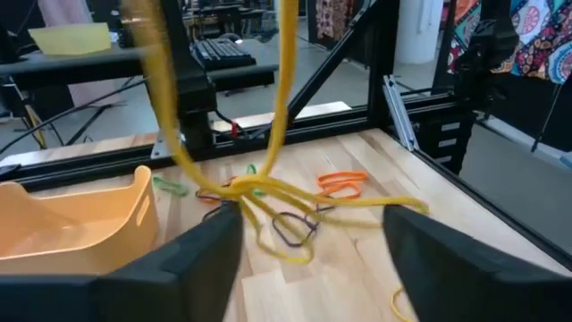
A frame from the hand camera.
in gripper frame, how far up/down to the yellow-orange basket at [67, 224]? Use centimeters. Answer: Shift 15.3 cm down.
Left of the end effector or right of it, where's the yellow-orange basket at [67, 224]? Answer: From what I can see, left.
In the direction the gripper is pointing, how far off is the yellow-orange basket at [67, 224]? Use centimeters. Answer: 23.9 cm ahead.
